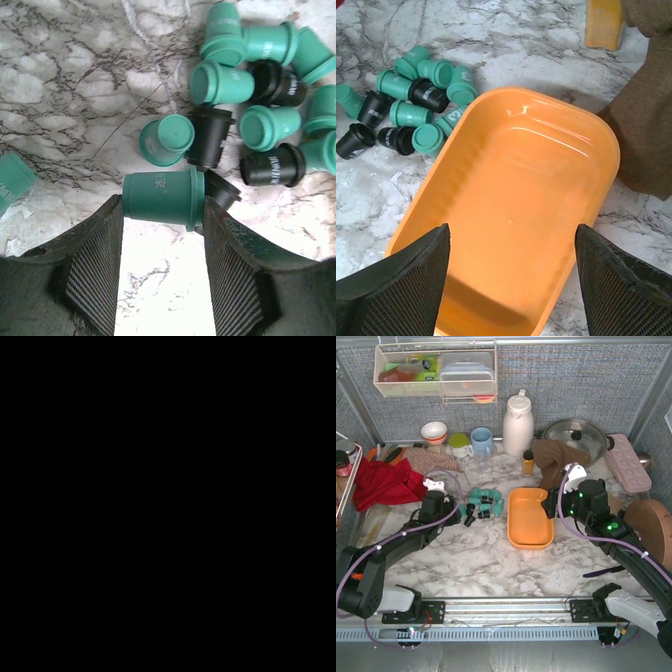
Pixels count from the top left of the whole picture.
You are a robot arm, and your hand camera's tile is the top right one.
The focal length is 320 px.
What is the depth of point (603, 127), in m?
0.29
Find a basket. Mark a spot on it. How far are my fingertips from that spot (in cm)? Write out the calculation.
Where the fingertips would meet: at (505, 235), depth ≈ 14.9 cm
Basket: at (524, 162), depth ≈ 36.7 cm
Forward = object depth - fingertip depth = 36.7 - 14.9 = 21.8 cm
Right of the fingertips ≈ 1.3 cm
Down from the fingertips ≈ -5.7 cm
Straight-line distance = sqrt(forward^2 + right^2 + down^2) = sqrt(21.8^2 + 1.3^2 + (-5.7)^2) = 22.6 cm
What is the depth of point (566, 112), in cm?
31.3
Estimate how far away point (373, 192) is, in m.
0.40
